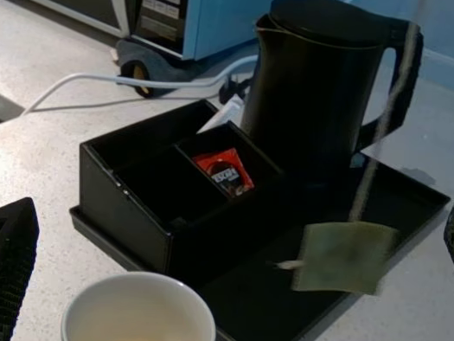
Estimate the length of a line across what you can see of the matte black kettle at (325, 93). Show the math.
True span: about 17.2 cm
Edge pixels: (303, 179), (348, 5)
Span in the image = sqrt((348 - 303)^2 + (179 - 5)^2) = 180 px
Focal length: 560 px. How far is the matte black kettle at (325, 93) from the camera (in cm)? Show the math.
Distance = focal length * true span / span in the image = 560 * 17.2 / 180 = 53.5 cm
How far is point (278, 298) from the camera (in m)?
0.50
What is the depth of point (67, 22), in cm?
92.5
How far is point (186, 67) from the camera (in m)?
0.82
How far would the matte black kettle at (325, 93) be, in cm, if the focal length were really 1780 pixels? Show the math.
Distance = focal length * true span / span in the image = 1780 * 17.2 / 180 = 170.1 cm
